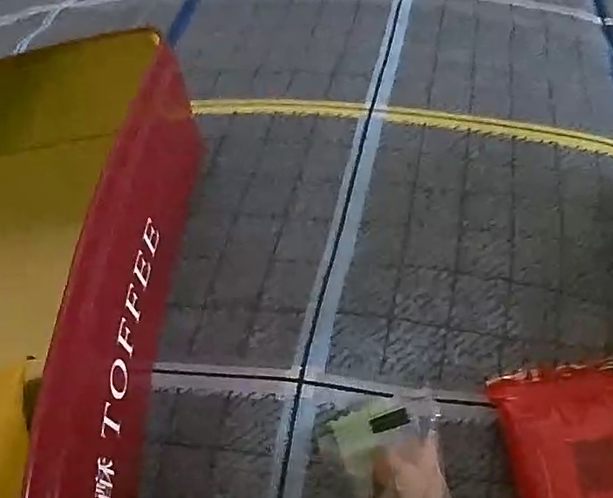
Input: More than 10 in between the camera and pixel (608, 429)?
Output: No
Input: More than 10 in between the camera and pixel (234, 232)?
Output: No
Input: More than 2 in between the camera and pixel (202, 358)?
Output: Yes
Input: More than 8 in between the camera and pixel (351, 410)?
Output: No
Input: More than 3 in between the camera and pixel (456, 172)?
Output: Yes
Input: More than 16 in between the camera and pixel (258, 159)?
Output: No
